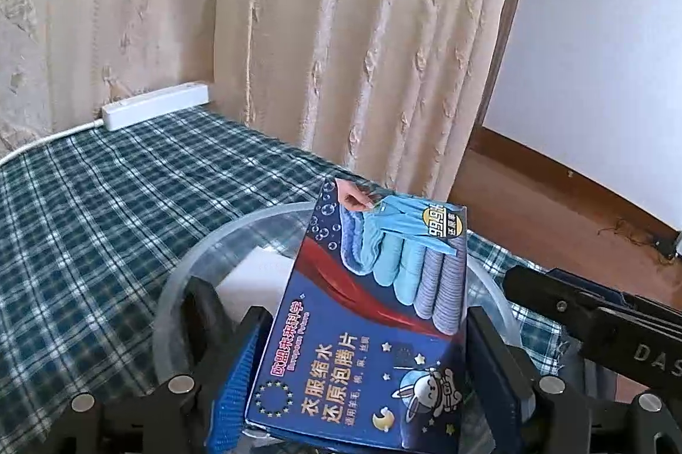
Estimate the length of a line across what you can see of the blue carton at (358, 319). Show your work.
Physical span: about 5.7 cm
Endpoints: (281, 301), (465, 344)
Apparent span = sqrt((465 - 281)^2 + (344 - 301)^2) = 189 px
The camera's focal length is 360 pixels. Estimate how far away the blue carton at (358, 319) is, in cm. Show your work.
Distance = focal length * physical span / apparent span = 360 * 5.7 / 189 = 10.9 cm
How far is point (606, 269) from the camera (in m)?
1.68
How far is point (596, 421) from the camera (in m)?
0.06
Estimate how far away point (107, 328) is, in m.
0.19
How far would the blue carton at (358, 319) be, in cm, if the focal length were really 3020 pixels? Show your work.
Distance = focal length * physical span / apparent span = 3020 * 5.7 / 189 = 91.1 cm
